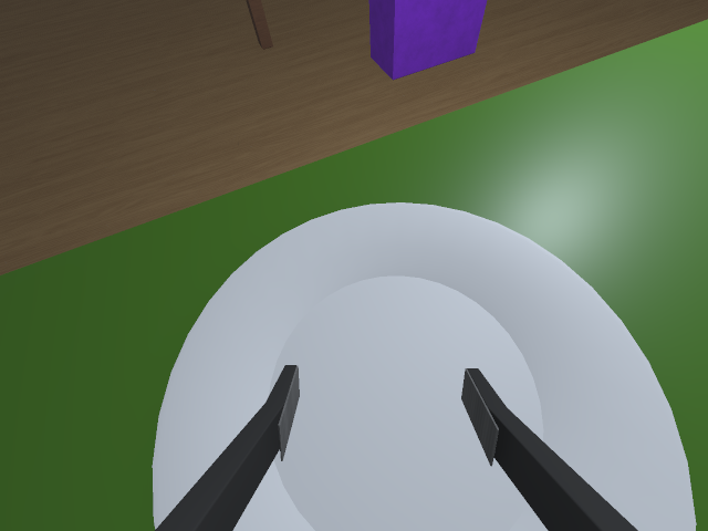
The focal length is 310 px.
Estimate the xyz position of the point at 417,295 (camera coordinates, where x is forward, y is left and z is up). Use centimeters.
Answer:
(19.7, -4.0, -1.9)

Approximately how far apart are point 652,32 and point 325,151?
186.4cm

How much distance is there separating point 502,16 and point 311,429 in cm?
248.5

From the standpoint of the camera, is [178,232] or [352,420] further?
[178,232]

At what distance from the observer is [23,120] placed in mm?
1677

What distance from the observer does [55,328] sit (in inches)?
8.24

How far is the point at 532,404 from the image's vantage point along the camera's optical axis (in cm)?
16.2

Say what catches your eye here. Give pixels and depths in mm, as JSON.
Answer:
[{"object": "plate", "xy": [399, 374], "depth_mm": 174}]

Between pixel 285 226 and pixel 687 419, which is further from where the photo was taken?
pixel 285 226

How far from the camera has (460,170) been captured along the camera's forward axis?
255mm

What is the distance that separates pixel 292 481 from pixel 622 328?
18.7cm

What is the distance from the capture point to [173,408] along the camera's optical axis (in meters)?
0.16

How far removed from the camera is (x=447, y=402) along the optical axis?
16.5 centimetres

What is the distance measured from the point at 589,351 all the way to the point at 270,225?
21.6 centimetres

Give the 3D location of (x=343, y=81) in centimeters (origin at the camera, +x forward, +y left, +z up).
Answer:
(163.8, 5.5, 96.0)

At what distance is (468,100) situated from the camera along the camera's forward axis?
1478 millimetres

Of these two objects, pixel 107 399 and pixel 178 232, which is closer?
pixel 107 399

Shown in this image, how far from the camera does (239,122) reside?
1524mm
